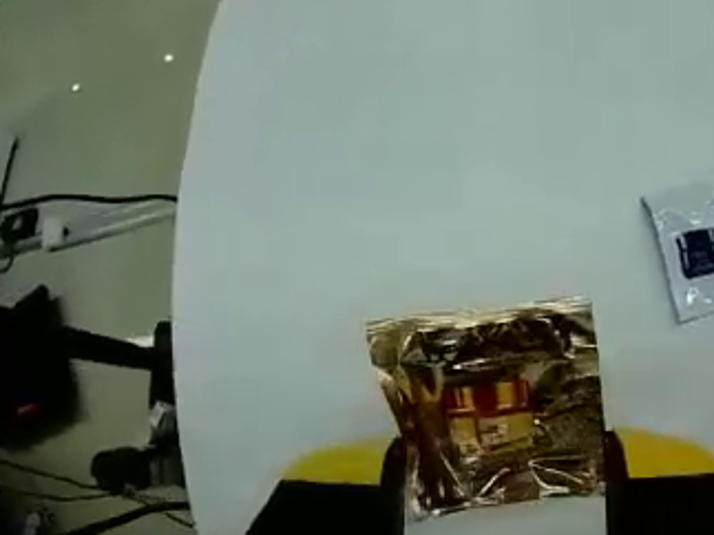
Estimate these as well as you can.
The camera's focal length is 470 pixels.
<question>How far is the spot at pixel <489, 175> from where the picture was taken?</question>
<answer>The camera is 19.7 centimeters from the spot at pixel <489, 175>.</answer>
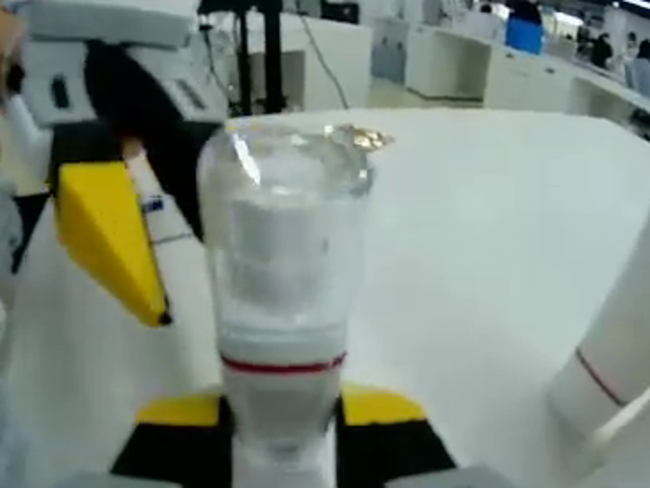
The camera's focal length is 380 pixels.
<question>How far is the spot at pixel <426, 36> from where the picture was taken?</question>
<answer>The camera is 300.2 centimeters from the spot at pixel <426, 36>.</answer>
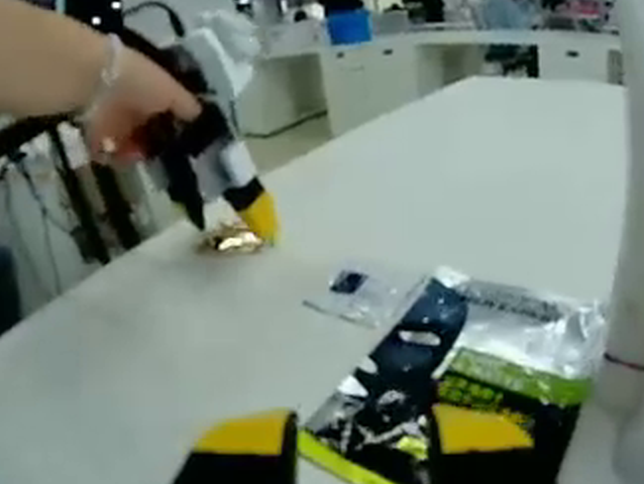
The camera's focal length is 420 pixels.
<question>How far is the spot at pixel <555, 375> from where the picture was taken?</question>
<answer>The camera is 18.1 centimeters from the spot at pixel <555, 375>.</answer>
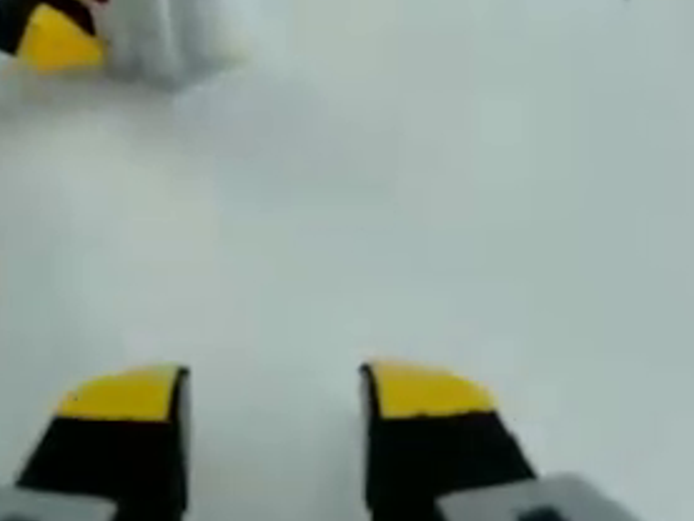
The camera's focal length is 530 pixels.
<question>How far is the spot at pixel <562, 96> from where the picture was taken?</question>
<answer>The camera is 28.0 centimeters from the spot at pixel <562, 96>.</answer>
